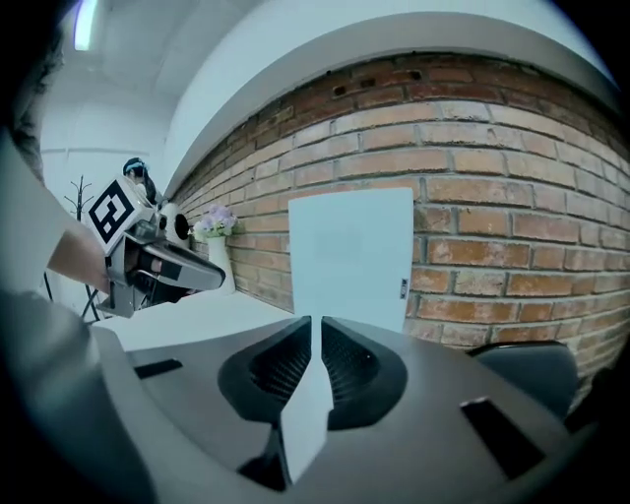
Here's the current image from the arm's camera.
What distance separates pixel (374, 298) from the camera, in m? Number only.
0.249
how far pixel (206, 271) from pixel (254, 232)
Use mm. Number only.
372
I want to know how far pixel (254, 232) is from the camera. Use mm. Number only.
506
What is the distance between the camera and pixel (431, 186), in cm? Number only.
23.4
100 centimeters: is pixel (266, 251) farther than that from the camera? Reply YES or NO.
NO.
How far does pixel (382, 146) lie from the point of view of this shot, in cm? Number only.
27.0
